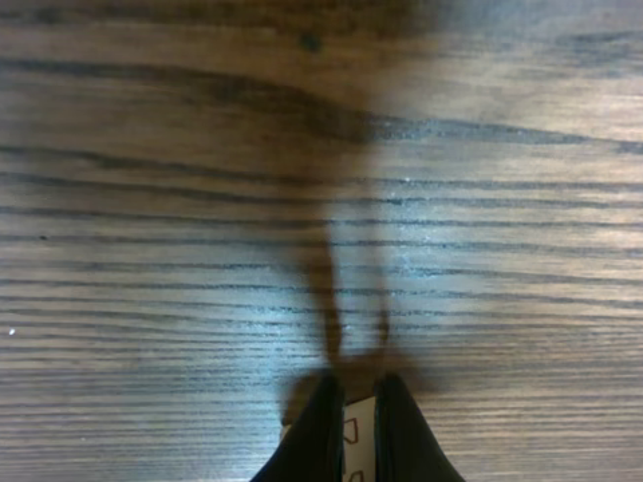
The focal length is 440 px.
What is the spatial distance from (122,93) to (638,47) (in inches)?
3.00

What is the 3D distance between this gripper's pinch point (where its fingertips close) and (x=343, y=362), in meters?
0.009

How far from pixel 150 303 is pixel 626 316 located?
104mm

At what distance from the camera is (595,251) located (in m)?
0.08

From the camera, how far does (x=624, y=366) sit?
0.340 ft

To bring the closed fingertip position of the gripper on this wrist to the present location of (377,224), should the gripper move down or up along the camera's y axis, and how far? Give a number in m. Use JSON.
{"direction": "up", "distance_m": 0.037}

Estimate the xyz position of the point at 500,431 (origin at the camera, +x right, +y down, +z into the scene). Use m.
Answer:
(0.051, 0.055, 0.120)

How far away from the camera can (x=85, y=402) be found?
11.0 centimetres

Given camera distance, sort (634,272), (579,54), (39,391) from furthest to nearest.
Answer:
(39,391) > (634,272) > (579,54)

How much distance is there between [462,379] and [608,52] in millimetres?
77

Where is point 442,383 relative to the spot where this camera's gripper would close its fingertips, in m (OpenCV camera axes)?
(0.024, 0.002, 0.012)

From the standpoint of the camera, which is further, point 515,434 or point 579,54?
point 515,434

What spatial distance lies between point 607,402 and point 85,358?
133mm

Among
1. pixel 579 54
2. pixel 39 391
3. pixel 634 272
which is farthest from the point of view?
pixel 39 391

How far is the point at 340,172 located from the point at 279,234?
0.055 feet

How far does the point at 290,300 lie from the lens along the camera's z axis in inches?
3.54

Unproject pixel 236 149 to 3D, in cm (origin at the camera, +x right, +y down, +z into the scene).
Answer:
(-1.3, -1.5, 7.1)

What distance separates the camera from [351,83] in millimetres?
64

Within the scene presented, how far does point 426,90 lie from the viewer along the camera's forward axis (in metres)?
0.07

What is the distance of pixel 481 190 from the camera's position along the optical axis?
7.4 cm

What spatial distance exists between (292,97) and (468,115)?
27 mm

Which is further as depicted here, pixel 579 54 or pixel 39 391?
pixel 39 391

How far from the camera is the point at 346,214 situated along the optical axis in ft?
0.26

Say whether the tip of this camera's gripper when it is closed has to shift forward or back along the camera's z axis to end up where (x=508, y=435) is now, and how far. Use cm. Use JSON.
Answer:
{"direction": "forward", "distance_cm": 2.7}

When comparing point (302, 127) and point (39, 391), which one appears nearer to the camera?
point (302, 127)

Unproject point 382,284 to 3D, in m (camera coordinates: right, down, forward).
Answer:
(0.012, 0.009, 0.087)

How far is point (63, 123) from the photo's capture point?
0.07 metres
